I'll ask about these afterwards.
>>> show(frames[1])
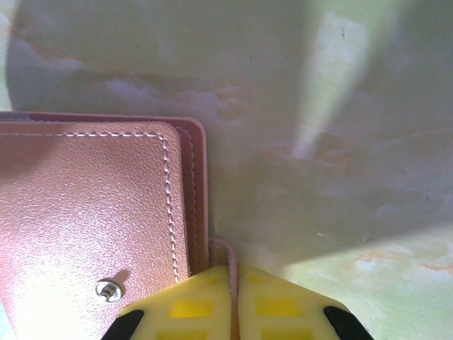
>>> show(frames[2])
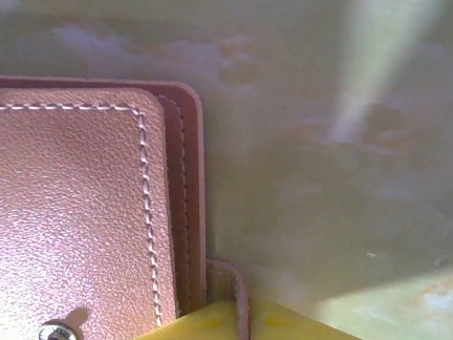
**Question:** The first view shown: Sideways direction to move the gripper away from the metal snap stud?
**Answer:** Right

